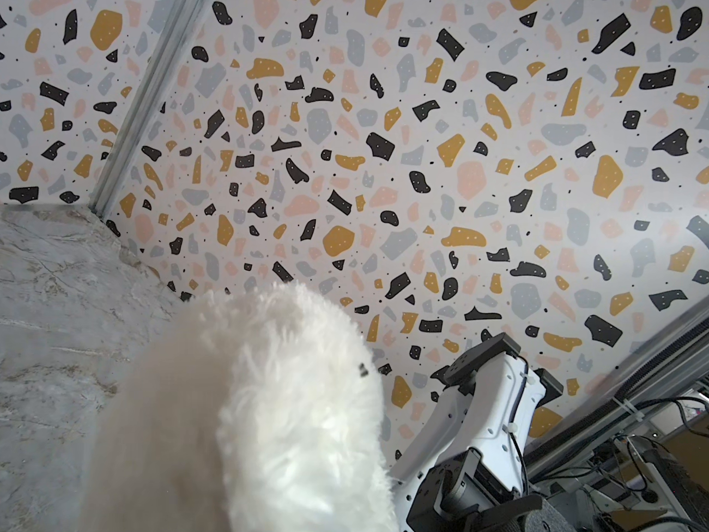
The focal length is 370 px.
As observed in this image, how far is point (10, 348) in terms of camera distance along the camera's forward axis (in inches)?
15.65

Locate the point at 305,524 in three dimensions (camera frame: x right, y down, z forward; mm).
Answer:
(-10, 50, 71)

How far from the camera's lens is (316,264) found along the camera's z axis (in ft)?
2.56

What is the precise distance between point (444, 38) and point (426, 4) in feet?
0.21

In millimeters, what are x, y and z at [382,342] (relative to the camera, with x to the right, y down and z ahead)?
(54, 153, 782)

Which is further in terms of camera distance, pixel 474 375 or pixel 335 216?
pixel 335 216

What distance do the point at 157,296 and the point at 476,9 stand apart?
759 mm

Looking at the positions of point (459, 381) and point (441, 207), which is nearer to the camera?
point (459, 381)

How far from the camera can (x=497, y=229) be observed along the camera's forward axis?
0.75 metres

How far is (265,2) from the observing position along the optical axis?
72.5 centimetres

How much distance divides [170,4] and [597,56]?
747 mm

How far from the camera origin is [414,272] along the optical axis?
30.19 inches

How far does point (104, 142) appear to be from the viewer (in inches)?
28.33

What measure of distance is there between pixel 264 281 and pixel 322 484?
28.72 inches

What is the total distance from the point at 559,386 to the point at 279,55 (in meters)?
0.71

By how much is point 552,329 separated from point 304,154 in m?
0.57

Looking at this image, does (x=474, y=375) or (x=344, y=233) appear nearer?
(x=474, y=375)

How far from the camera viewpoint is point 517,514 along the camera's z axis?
24.9cm

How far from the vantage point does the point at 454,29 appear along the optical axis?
723mm

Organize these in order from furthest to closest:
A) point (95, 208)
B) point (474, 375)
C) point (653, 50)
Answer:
point (95, 208) → point (653, 50) → point (474, 375)

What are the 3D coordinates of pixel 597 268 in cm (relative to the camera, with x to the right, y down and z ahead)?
(41.7, 1.0, 73.0)

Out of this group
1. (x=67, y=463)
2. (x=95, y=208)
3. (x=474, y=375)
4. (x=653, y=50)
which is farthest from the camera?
(x=95, y=208)

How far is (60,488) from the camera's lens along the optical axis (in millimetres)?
333
